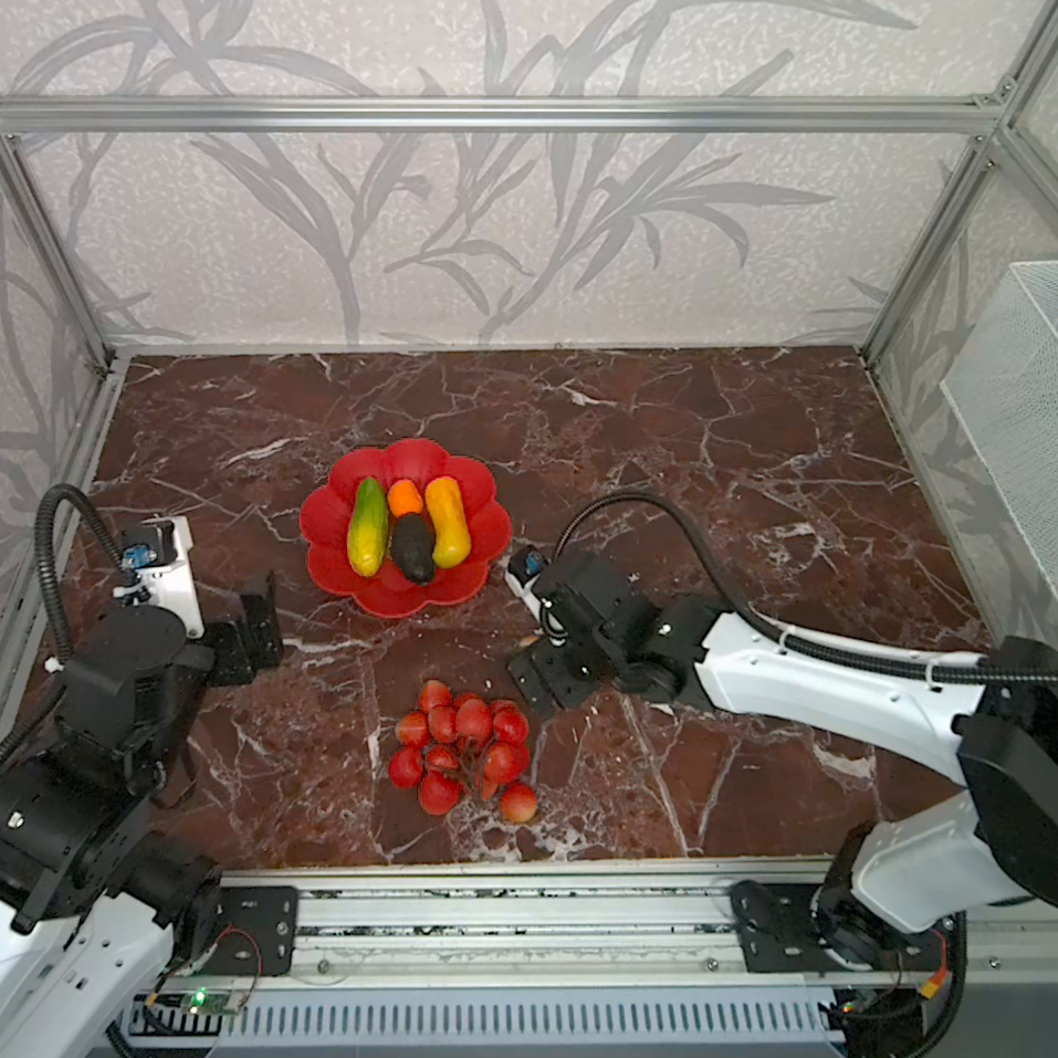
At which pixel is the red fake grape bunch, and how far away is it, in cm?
(454, 746), 84.0 cm
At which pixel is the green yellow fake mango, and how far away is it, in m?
(367, 521), 1.005 m
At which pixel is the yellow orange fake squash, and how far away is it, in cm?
(453, 544), 98.0 cm
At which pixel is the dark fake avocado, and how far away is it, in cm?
(414, 540), 97.8 cm
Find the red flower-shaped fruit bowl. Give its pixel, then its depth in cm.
(324, 521), 101.4 cm
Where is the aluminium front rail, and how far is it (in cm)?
(355, 924), 77.0 cm
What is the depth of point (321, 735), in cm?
87.3
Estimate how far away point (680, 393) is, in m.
1.193
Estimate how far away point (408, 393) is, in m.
1.194
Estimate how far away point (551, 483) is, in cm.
108.6
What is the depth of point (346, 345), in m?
1.276
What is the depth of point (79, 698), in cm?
49.3
